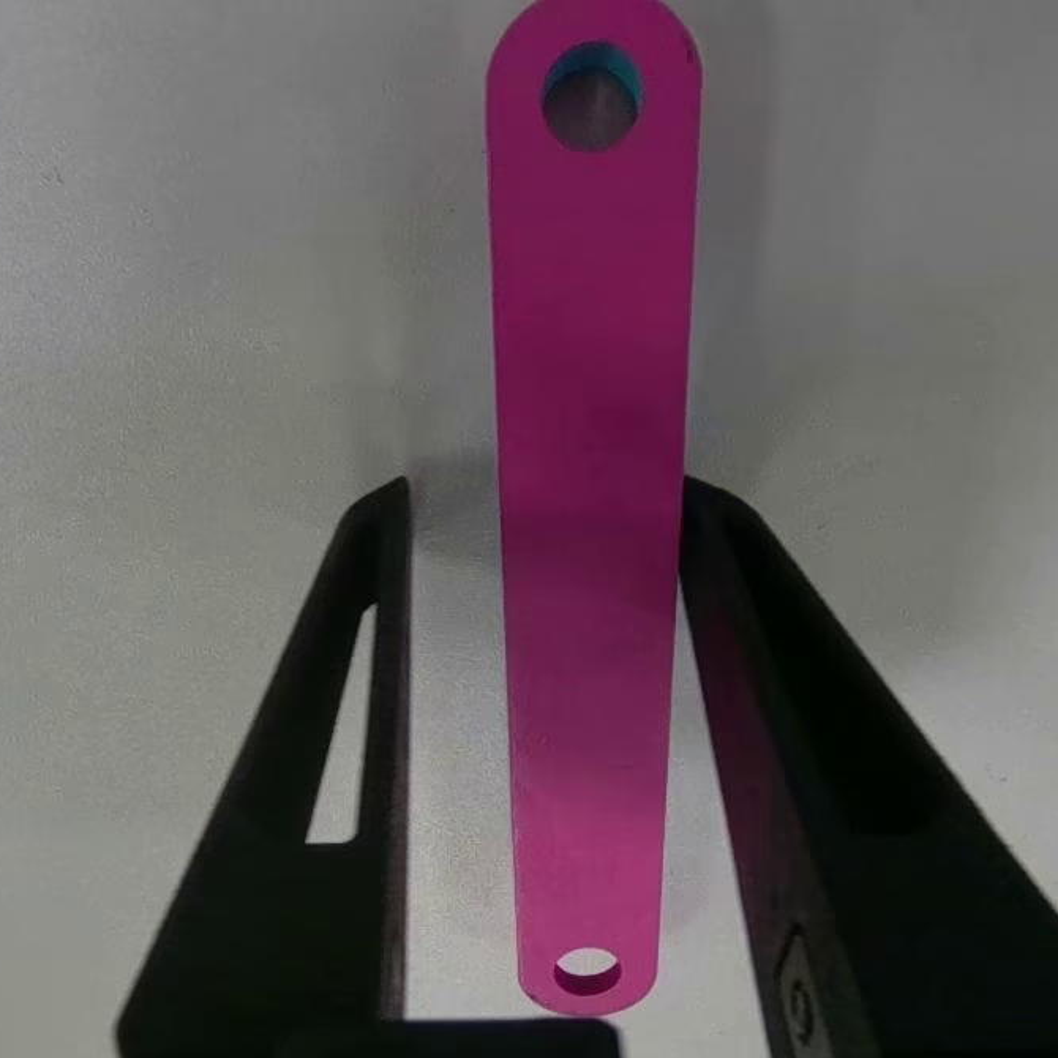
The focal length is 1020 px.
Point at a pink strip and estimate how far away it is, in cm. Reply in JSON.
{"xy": [589, 210], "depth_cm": 9.2}
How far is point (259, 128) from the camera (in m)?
0.106
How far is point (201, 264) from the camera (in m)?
0.113
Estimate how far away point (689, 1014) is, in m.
0.163
